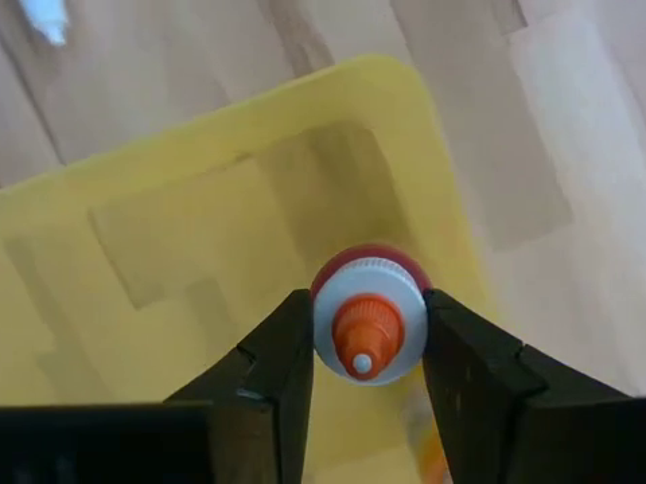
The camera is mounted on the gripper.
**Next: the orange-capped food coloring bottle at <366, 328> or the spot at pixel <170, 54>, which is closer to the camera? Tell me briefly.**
The orange-capped food coloring bottle at <366, 328> is closest.

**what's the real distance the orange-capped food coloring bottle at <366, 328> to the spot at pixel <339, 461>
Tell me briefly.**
approx 6.7 in

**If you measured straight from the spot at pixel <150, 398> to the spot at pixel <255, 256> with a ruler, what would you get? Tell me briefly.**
Estimated: 3.6 in.

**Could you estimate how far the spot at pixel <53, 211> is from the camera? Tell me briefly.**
Depth: 8.5 in.

